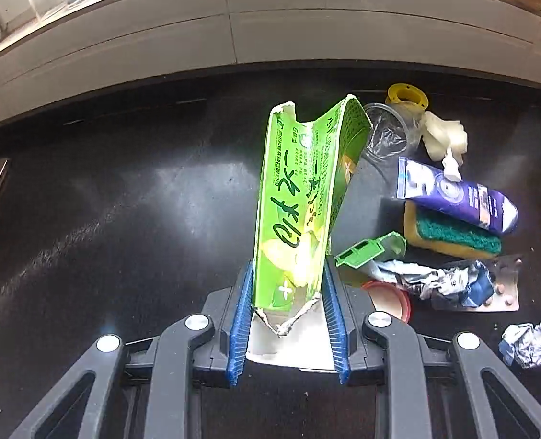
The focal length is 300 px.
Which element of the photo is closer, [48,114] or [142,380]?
[142,380]

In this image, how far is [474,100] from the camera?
33.8 centimetres

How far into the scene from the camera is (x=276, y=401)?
206 mm

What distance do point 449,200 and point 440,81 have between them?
0.22 m

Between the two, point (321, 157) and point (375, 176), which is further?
point (375, 176)

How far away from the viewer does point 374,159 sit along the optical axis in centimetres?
30.2

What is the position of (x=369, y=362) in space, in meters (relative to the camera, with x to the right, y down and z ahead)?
(0.026, 0.039, 0.070)

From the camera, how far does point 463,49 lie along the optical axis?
11.32 inches

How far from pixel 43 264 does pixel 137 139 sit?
20.1cm

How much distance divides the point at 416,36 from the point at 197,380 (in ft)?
1.32

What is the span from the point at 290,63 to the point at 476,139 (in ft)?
0.87

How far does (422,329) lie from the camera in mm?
219

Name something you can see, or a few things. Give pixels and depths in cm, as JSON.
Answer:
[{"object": "sponge", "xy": [451, 239], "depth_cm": 22.2}, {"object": "black counter", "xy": [92, 218], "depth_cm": 29.7}, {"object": "purple tube", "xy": [461, 194], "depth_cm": 22.7}, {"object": "torn green carton", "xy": [303, 198], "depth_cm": 12.3}]

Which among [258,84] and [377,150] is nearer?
[377,150]

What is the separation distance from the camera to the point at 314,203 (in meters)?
0.12

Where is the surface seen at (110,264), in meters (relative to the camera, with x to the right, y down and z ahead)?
(-0.165, 0.049, 0.271)

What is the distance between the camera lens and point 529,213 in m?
0.25

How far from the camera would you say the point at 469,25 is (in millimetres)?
253
